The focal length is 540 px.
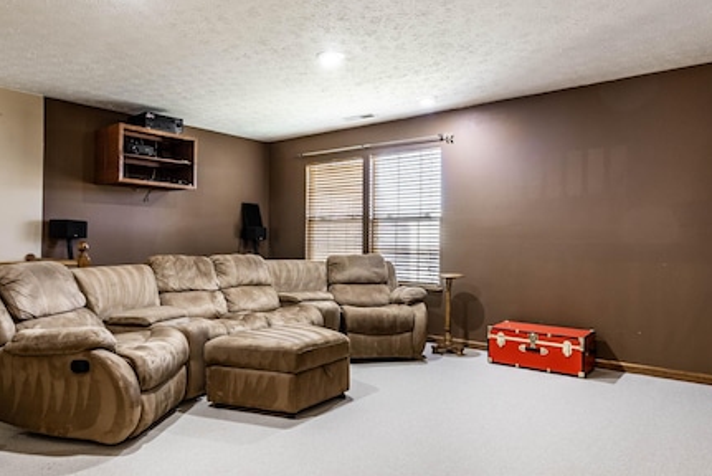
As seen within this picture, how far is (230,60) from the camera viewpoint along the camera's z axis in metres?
4.05

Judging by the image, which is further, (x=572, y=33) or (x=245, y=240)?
(x=245, y=240)

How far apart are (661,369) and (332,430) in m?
2.99

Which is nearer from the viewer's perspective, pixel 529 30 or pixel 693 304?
pixel 529 30

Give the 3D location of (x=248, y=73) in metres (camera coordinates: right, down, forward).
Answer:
(-0.87, -1.31, 4.36)

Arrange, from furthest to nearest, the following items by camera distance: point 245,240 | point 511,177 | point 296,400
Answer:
point 245,240 > point 511,177 > point 296,400

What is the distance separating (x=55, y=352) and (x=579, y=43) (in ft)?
12.6

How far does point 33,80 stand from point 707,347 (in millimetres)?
5807

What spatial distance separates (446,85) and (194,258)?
2.77 meters

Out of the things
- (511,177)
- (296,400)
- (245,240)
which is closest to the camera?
(296,400)

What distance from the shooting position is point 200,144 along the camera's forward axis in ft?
20.8

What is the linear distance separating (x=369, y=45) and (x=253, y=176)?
361cm

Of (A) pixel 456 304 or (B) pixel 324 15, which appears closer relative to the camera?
(B) pixel 324 15

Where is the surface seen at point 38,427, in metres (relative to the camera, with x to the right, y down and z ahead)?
(-1.75, 1.04, 2.82)

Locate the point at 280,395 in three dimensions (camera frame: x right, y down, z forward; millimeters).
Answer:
(-478, 980, 3306)

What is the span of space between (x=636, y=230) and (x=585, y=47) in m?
1.63

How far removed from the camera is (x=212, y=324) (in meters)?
3.89

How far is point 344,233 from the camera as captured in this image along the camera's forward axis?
661 cm

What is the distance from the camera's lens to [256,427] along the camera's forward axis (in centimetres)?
311

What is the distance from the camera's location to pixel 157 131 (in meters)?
5.33

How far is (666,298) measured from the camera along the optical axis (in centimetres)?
458

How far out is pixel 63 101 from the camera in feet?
16.5

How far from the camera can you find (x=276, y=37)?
11.9ft
